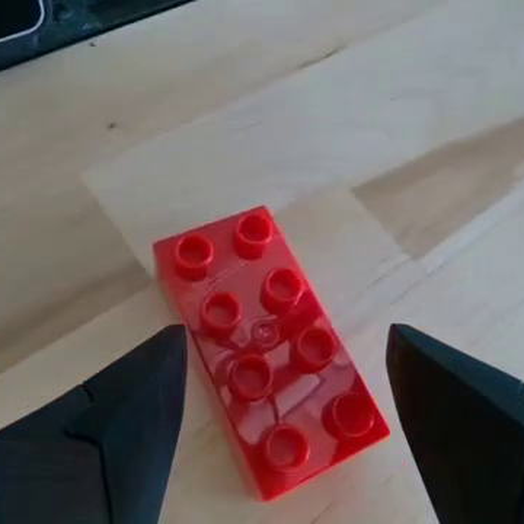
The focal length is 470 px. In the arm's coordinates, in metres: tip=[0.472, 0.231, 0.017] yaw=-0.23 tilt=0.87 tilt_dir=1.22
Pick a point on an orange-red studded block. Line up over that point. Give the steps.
Orange-red studded block: pixel (294, 399)
Where the gripper would land: (292, 343)
Offset right in the image ≈ -0.001 m
Offset up in the image ≈ -0.014 m
Image right, in the arm's axes = (cos(yaw), sin(yaw)) = (cos(-0.23), sin(-0.23)) = (0.974, -0.228)
Image up, in the arm's axes = (-sin(yaw), cos(yaw)) = (0.228, 0.974)
Move = offset right × image right + offset up × image up = -0.001 × (0.974, -0.228) + (-0.014) × (0.228, 0.974) = (-0.004, -0.013) m
New position = tip + move = (0.472, 0.231) + (-0.004, -0.013) = (0.468, 0.218) m
Distance to move = √((-0.004)² + (-0.013)²) = 0.014 m
Lined up before moving (within 0.02 m)? 0.014 < 0.02, so yes
